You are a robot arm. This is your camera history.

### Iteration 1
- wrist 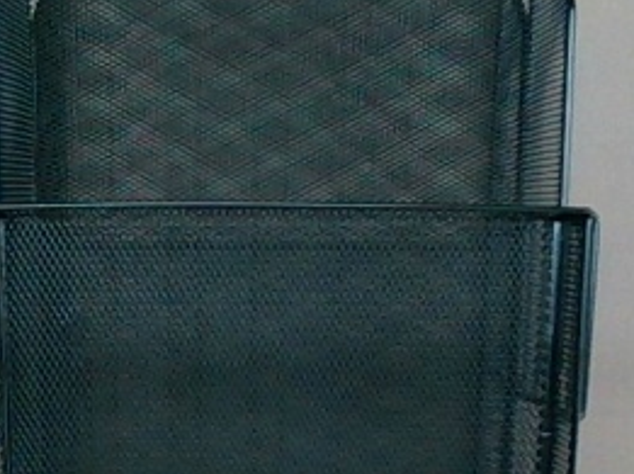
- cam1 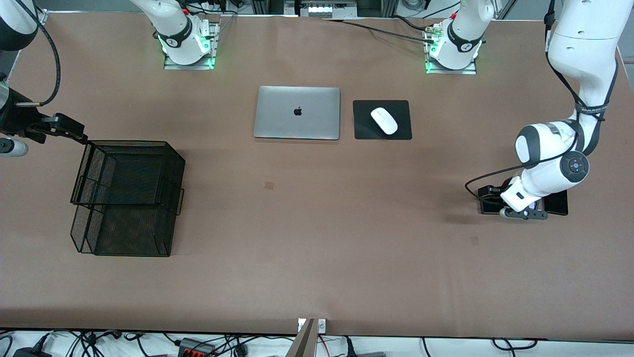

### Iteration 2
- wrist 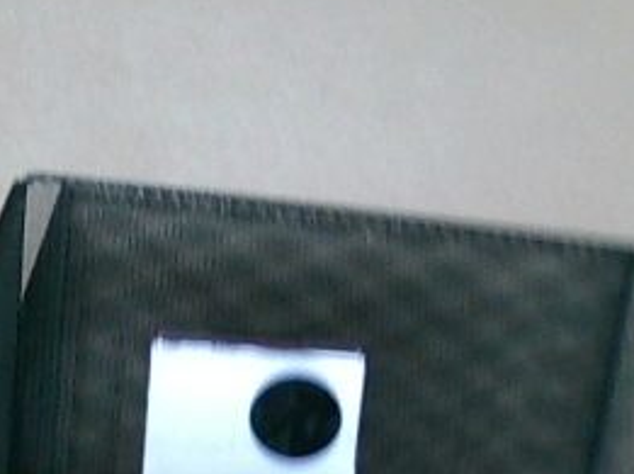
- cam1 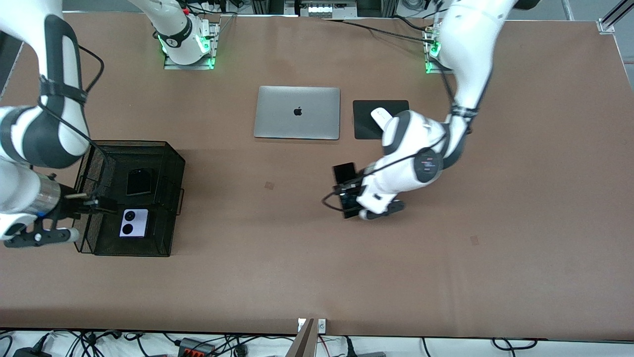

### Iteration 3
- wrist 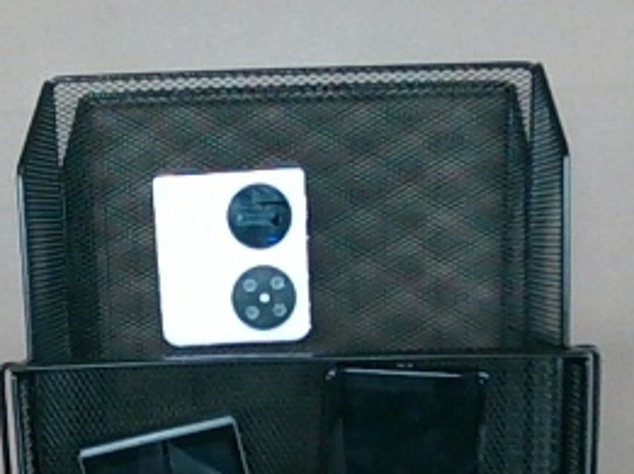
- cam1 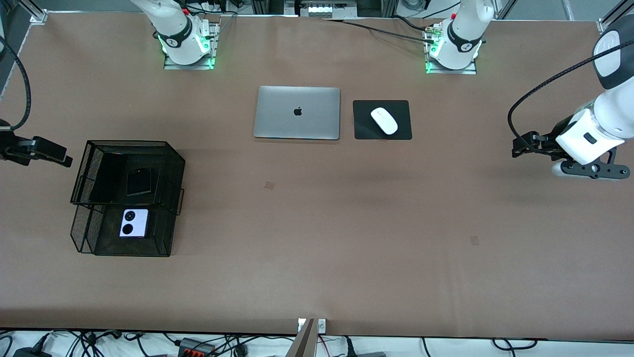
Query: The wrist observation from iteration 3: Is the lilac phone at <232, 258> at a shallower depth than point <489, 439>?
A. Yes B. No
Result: A
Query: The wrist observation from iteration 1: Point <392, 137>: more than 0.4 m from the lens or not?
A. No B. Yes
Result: B
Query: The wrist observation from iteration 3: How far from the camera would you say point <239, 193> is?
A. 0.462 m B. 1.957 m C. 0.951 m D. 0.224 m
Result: A
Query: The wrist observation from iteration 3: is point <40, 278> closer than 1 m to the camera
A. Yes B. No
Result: A
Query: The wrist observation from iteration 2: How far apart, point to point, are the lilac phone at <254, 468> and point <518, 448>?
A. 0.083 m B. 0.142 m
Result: B
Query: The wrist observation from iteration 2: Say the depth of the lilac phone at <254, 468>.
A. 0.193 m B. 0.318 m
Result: B
